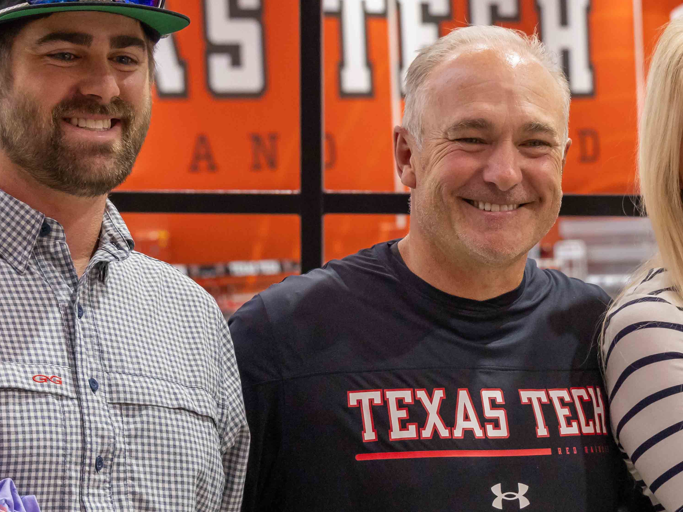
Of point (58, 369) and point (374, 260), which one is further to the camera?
point (374, 260)

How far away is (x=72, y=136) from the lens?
164 centimetres

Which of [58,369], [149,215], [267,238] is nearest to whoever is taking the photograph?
[58,369]

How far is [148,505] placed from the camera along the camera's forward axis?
1.59 metres

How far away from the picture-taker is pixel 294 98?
18.8 feet

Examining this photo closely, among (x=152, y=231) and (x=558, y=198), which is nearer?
(x=558, y=198)

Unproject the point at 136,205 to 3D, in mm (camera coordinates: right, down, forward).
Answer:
(-420, -101, 2795)

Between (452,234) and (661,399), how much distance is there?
1.19 feet

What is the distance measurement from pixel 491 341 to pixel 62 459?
585 mm

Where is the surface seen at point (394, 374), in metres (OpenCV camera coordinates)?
(0.07, 0.16, 1.76)

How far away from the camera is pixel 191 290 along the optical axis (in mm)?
1799

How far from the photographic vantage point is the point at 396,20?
6.68 metres

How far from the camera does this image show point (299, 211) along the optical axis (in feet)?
8.99

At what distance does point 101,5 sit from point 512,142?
1.79 ft

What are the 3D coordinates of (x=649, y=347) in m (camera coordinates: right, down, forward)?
(0.38, 0.11, 1.61)

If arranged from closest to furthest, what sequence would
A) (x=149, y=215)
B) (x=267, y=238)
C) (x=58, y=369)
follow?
(x=58, y=369), (x=149, y=215), (x=267, y=238)

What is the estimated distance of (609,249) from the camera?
698cm

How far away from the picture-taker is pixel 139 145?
5.72 ft

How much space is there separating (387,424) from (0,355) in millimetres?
492

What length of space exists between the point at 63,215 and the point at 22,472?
1.10 ft

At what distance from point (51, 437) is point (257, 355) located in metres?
0.36

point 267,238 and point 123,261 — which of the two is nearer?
point 123,261

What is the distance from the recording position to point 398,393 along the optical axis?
68.6 inches
